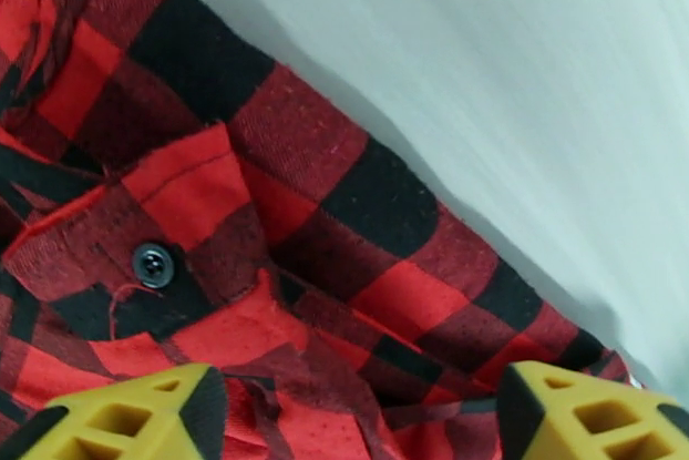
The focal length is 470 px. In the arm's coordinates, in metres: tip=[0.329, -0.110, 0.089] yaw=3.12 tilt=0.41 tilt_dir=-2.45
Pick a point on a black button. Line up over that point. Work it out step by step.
Black button: pixel (152, 265)
Going straight down, the gripper lands at: (290, 278)
Offset right in the picture ≈ -0.042 m
Offset up in the picture ≈ 0.018 m
Picture right, in the arm's axes = (cos(yaw), sin(yaw)) = (cos(3.12), sin(3.12)) = (-1.000, 0.022)
Picture up, in the arm's axes = (-sin(yaw), cos(yaw)) = (-0.022, -1.000)
Move = offset right · picture right + offset up · picture up = -0.042 · (-1.000, 0.022) + 0.018 · (-0.022, -1.000) = (0.042, -0.019) m
Goal = tip + move = (0.329, -0.110) + (0.042, -0.019) = (0.371, -0.129) m
Distance to move = √(0.042² + (-0.019)²) = 0.046 m
Lined up to begin with (within 0.02 m)? 0.046 ≥ 0.02, so no
